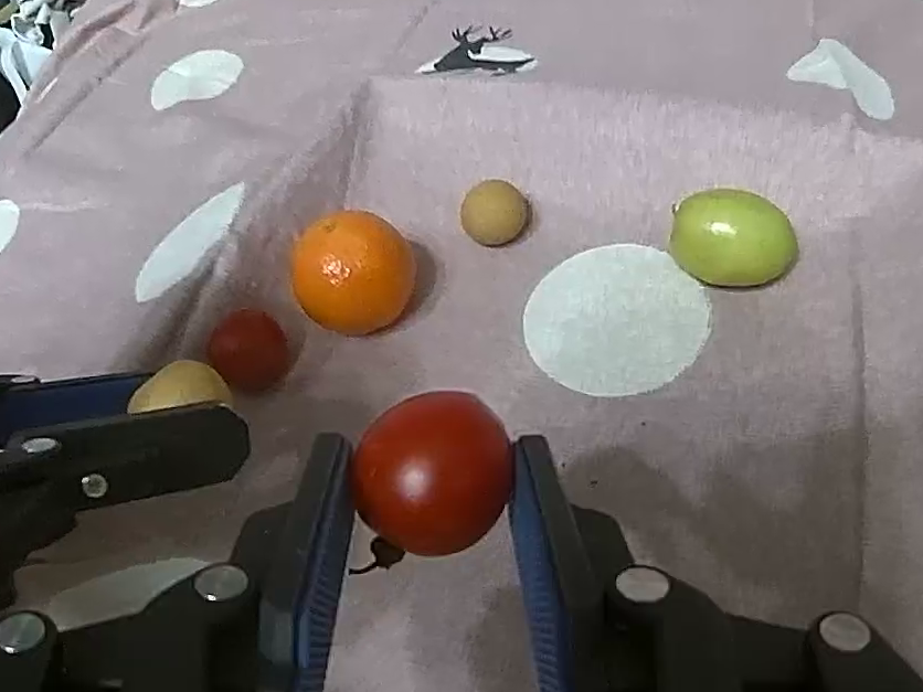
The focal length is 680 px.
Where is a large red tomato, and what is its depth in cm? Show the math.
Pixel: (436, 462)
Edge pixels: (424, 393), (440, 554)
Size in pixels = √((440 − 424)² + (554 − 393)²) = 162 px
Physical size ≈ 2.7 cm
Distance = focal length × physical size ÷ size in pixels = 680 × 2.7 ÷ 162 = 11.3 cm
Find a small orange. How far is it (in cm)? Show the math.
Pixel: (351, 258)
Edge pixels: (353, 211), (353, 334)
Size in pixels = 334 − 211 = 123 px
Physical size ≈ 4.5 cm
Distance = focal length × physical size ÷ size in pixels = 680 × 4.5 ÷ 123 = 24.9 cm
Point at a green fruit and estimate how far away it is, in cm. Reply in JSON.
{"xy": [731, 238], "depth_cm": 22.0}
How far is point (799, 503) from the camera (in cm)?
17.1
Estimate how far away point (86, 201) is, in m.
0.359
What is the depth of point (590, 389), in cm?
22.2
